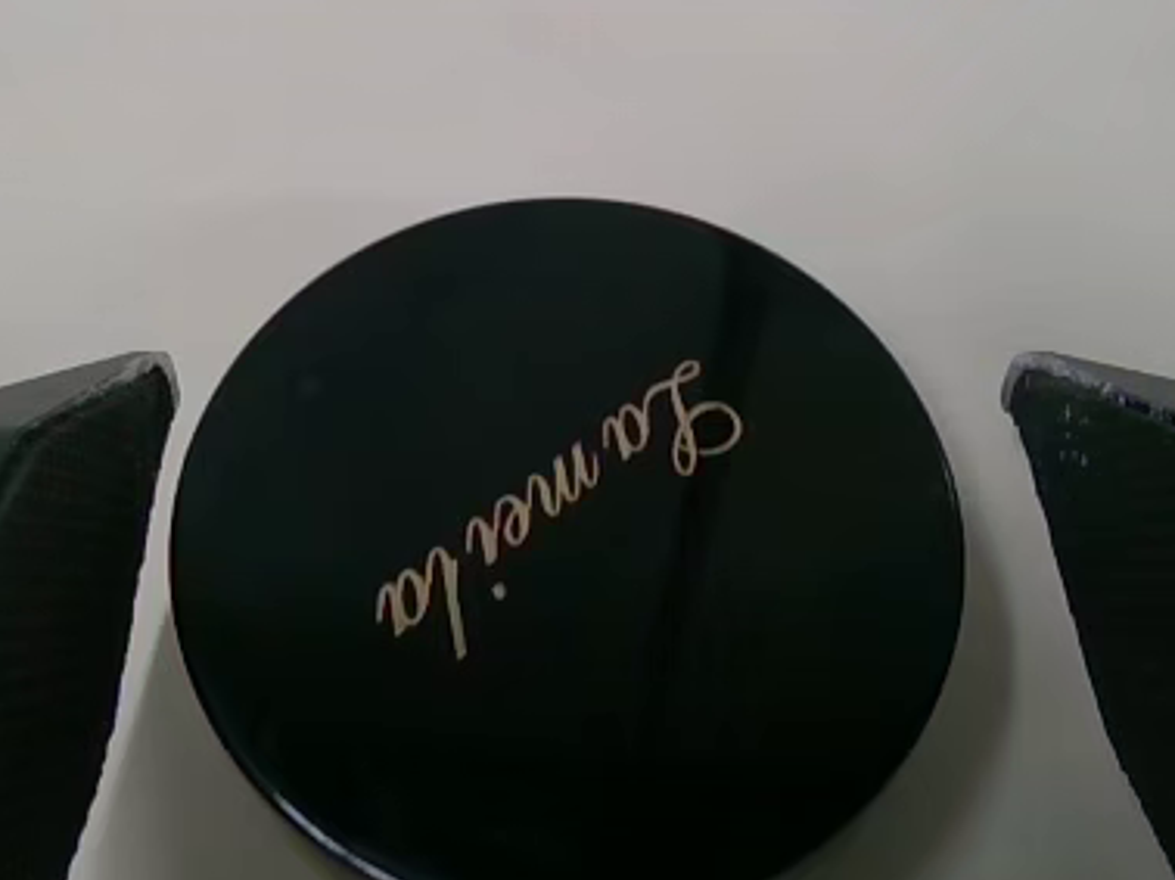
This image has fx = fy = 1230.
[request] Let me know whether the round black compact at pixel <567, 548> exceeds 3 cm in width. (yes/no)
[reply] Yes
